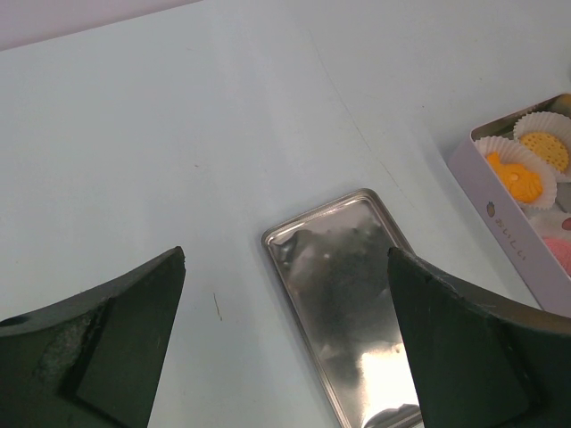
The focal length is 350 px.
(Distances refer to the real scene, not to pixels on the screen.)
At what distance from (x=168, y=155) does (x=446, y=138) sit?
0.957ft

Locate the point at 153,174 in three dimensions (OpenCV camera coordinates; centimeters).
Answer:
(-13.9, -4.4, 35.7)

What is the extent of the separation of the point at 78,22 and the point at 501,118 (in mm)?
486

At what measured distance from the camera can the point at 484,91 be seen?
1.254 ft

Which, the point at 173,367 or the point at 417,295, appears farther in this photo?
the point at 173,367

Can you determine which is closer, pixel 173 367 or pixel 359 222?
pixel 173 367

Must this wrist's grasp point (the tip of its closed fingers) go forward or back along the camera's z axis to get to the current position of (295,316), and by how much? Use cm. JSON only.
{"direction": "forward", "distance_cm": 15.4}

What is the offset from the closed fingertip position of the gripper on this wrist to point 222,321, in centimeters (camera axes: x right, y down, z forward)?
(-5.6, 7.4, 15.6)

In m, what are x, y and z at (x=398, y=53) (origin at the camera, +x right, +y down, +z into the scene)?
(0.128, -0.191, 0.404)

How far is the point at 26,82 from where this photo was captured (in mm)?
401

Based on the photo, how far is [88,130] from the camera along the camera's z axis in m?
0.38

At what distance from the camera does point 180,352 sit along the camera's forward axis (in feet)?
0.97

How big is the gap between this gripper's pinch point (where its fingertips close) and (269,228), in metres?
0.18

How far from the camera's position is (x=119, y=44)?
1.369ft

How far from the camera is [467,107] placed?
376mm

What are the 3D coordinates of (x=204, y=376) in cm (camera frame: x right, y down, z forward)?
(-7.0, 13.4, 29.0)

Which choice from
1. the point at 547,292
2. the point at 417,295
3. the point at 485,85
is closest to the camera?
the point at 417,295

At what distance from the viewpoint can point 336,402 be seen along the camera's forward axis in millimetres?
279

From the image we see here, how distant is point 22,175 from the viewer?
0.36m

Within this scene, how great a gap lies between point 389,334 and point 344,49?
319mm

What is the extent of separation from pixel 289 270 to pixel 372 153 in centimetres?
14.8

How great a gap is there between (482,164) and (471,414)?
27.3 cm

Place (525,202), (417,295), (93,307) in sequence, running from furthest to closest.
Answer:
(525,202) → (417,295) → (93,307)

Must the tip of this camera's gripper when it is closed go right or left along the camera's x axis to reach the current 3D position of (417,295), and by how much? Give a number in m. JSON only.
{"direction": "right", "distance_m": 0.045}

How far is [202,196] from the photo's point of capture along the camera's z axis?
34.7 cm

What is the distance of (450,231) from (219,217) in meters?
0.22
